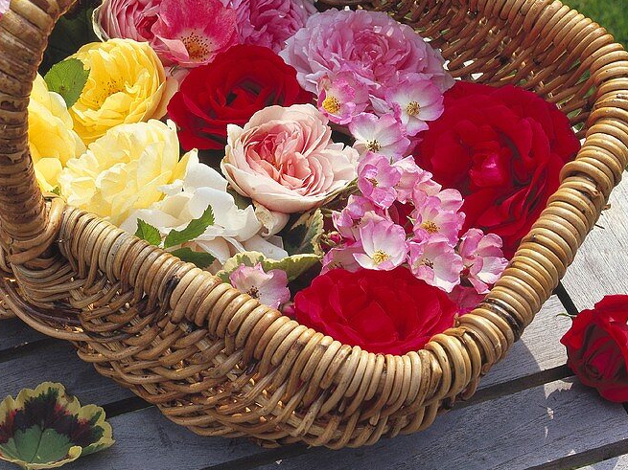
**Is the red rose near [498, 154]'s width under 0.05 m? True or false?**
False

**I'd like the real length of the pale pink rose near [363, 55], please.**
0.103 m

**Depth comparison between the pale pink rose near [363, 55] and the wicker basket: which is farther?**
The pale pink rose

